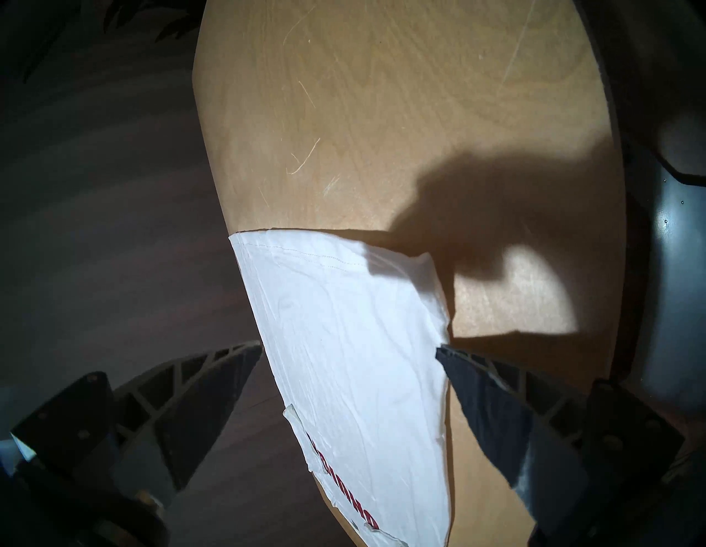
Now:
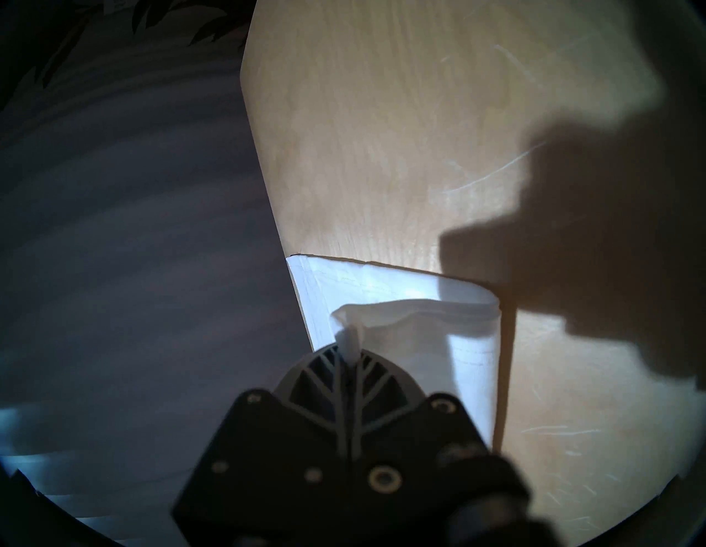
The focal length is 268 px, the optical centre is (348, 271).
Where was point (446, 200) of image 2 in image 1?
[296, 178]
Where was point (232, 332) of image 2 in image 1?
[188, 315]
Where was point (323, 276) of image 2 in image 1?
[251, 247]
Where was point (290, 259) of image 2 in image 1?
[231, 238]
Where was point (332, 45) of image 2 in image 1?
[241, 68]
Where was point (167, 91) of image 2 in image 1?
[131, 84]
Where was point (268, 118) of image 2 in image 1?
[210, 115]
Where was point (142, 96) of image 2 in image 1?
[109, 89]
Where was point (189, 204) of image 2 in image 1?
[147, 192]
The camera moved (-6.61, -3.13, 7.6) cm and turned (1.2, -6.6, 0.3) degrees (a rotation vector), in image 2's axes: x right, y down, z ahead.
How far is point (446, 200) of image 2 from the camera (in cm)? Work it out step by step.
In image 1: (296, 178)
Lens distortion: small
Corrected for the turn = (296, 178) rotated by (-1.2, 6.6, -0.3) degrees = (327, 186)
Shift in x = 327 - 446 = -119 px
Pixels from centre = 327 - 348 = -21 px
Depth = (focal length * move right - pixels from centre * move ahead) / shift = (268 * (-6.61) - (-21) * 7.6) / (-119) = (-1771.48 - (-159.6)) / (-119) = -1611.88 / (-119) = 13.5 cm
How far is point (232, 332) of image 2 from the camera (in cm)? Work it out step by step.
In image 1: (188, 315)
Lens distortion: too large to triangulate
Depth ~ 93.7 cm
